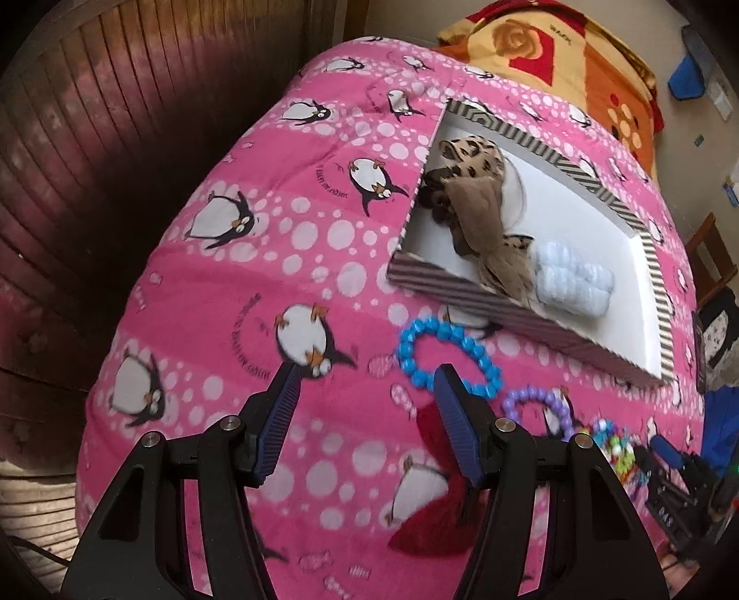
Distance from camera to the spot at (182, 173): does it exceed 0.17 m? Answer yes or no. yes
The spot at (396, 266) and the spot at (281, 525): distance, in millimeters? Approximately 155 mm.
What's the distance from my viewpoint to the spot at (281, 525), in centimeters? Its depth is about 11.1 cm.
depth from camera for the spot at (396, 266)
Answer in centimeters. The depth is 15.3 cm.
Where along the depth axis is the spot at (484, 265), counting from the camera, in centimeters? Around 16.0 cm.
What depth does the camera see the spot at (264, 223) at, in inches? Looks like 6.7 in.
